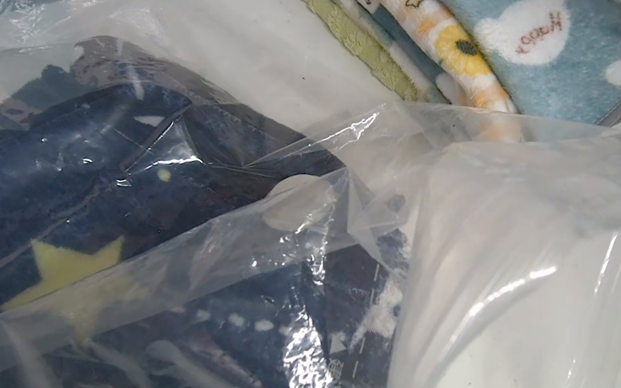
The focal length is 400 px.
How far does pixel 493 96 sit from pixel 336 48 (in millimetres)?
197

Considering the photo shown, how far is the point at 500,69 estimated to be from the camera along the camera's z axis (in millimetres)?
298

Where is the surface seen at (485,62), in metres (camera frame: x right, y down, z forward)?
(0.139, -0.097, 0.308)

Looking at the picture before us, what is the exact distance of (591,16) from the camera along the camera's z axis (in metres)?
0.308

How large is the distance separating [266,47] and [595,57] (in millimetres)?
307

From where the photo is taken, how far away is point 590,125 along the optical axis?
0.298 m

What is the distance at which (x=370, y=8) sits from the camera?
40.0 centimetres

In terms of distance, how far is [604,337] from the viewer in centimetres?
28.8

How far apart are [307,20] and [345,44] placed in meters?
0.054

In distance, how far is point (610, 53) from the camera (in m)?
0.303

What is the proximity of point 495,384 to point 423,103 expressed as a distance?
0.248m

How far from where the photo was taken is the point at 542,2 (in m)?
0.304

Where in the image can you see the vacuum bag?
(518, 271)

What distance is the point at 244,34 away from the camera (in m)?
0.447

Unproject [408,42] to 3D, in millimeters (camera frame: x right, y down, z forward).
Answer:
(93, -130, 373)
